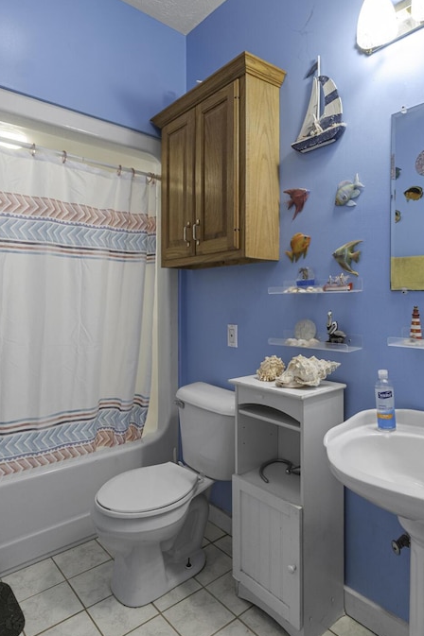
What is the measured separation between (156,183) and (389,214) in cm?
145

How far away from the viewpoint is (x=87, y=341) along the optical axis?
7.05 ft

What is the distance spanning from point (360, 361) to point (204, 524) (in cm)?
109

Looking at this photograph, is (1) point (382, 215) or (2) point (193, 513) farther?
(2) point (193, 513)

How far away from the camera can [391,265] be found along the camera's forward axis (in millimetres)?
1368

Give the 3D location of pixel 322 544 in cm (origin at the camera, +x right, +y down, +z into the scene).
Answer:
(41, 83, 148)

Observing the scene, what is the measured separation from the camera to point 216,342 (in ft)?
7.34

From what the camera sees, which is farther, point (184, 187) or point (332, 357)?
point (184, 187)

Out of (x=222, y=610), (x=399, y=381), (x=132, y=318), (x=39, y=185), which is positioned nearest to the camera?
(x=399, y=381)

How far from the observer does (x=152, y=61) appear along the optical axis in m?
2.24

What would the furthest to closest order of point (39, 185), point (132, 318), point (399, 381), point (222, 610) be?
point (132, 318) → point (39, 185) → point (222, 610) → point (399, 381)

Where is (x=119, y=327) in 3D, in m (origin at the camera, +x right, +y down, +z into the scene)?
(-0.52, 0.05, 2.28)

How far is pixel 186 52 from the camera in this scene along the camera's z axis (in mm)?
2365

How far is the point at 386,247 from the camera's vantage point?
139 centimetres

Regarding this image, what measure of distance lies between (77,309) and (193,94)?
1.23m

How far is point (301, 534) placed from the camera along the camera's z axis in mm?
1398

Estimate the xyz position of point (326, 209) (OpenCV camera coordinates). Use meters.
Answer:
(0.48, -0.45, 1.59)

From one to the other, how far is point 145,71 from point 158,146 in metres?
0.41

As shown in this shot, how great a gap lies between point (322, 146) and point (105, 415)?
1.76 m

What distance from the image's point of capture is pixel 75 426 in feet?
7.00

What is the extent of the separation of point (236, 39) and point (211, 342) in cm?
163

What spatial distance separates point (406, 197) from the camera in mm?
1322

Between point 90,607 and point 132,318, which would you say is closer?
point 90,607
